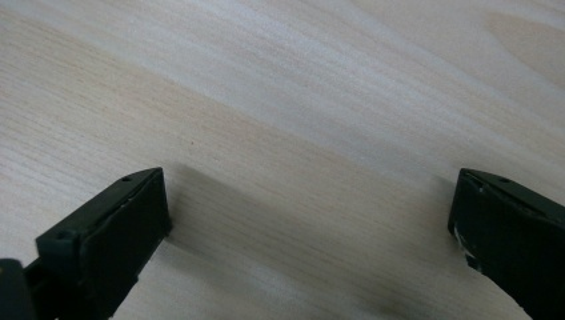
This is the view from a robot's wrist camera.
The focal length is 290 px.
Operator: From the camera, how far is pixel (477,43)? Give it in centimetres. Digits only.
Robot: 10.0
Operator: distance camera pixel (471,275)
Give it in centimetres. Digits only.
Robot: 9.6
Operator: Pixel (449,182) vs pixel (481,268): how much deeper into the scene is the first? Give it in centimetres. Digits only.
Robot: 2.3
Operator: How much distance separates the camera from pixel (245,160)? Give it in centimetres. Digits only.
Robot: 9.8
